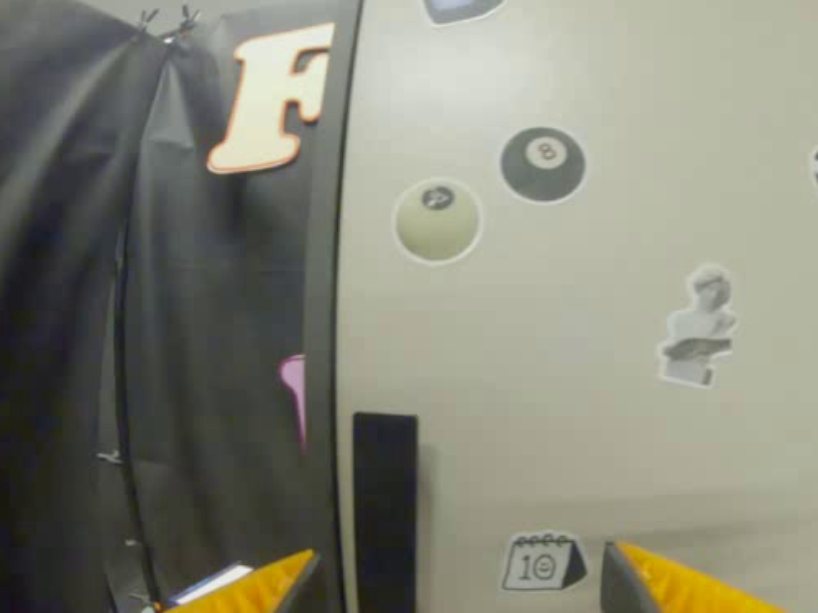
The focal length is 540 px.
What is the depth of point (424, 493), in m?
0.239
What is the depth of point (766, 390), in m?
0.219
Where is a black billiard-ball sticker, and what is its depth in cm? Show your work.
Pixel: (541, 156)
Edge pixels: (501, 165), (587, 165)
Apparent size = 587 − 501 = 86 px
True size ≈ 4.0 cm
Depth = focal length × true size / apparent size = 540 × 4.0 / 86 = 25.1 cm
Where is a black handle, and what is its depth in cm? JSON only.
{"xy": [386, 433], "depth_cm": 24.3}
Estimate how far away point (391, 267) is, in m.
0.245
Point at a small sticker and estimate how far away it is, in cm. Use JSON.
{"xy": [547, 564], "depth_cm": 23.1}
